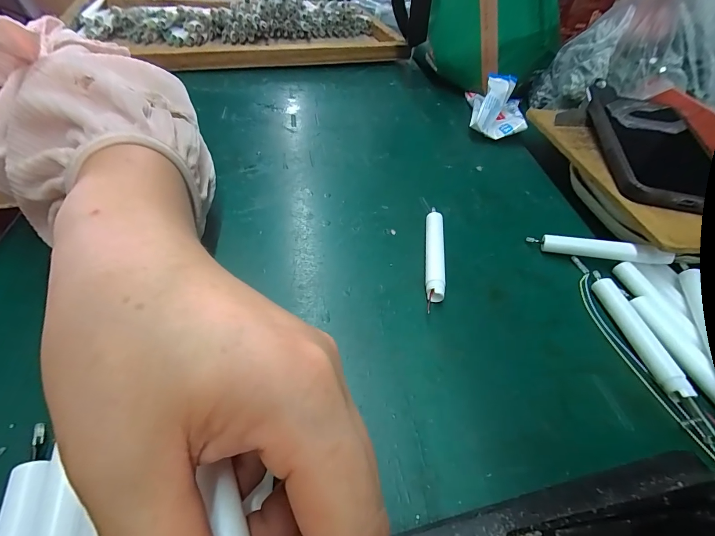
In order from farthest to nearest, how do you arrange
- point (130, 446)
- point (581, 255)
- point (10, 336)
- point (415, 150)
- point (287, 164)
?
point (415, 150) > point (287, 164) > point (581, 255) > point (10, 336) > point (130, 446)

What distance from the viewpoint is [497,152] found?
1.171 ft

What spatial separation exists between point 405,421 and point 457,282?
10.1cm

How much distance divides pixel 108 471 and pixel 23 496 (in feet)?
0.332

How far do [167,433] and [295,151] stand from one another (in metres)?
0.293

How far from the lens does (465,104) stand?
1.407 ft

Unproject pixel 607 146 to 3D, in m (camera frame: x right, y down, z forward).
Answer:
(0.206, -0.100, 0.274)

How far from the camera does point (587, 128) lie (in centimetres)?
32.3

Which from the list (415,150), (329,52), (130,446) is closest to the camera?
(130,446)

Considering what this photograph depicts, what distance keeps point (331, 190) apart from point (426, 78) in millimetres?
320

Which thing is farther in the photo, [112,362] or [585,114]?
[585,114]

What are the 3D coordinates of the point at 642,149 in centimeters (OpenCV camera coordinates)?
(44.5, -18.5, 52.0)

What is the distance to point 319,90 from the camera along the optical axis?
438 mm

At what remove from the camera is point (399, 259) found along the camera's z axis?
0.785 ft

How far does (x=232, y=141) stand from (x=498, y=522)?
1.159 ft

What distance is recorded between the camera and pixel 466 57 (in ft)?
1.352

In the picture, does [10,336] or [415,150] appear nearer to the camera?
[10,336]

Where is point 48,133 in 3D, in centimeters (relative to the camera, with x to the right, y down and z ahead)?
(-15.4, -6.7, 16.6)

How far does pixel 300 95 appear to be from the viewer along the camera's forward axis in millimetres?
424

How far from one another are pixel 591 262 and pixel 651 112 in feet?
1.242

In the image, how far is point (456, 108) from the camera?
1.381 ft

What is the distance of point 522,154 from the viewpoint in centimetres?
34.9

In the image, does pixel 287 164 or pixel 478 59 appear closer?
pixel 287 164
